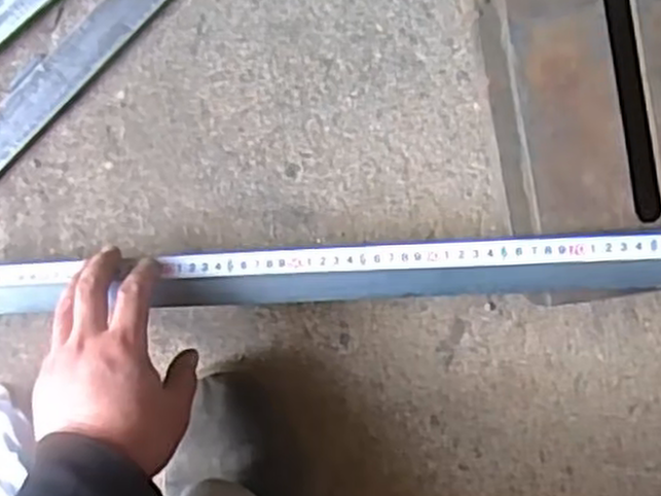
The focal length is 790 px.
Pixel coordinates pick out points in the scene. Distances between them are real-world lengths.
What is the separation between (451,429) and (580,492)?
0.108 m

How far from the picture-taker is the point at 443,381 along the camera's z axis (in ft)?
2.114

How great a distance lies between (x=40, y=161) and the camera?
24.77 inches

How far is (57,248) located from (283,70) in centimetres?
23.5

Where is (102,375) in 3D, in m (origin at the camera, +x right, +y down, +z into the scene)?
(-0.149, 0.082, 0.507)

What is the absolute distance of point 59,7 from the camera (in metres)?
0.622

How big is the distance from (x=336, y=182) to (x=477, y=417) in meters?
0.214

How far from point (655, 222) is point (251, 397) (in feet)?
1.049

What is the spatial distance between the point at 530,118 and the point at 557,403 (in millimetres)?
225

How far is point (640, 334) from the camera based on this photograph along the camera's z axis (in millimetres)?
644

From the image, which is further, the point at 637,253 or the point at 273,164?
the point at 273,164

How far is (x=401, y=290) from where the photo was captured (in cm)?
58.7

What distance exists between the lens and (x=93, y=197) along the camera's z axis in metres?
0.634

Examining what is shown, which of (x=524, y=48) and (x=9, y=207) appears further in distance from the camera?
(x=9, y=207)

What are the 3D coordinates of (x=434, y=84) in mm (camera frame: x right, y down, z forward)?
(80, -130, 633)

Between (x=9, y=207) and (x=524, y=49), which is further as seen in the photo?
(x=9, y=207)

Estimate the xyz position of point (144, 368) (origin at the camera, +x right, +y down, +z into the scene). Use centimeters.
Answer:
(-12.5, 8.0, 52.3)

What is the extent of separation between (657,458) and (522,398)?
0.110m

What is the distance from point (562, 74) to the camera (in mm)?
572

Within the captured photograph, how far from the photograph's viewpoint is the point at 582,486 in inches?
25.63

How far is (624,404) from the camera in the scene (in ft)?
2.121
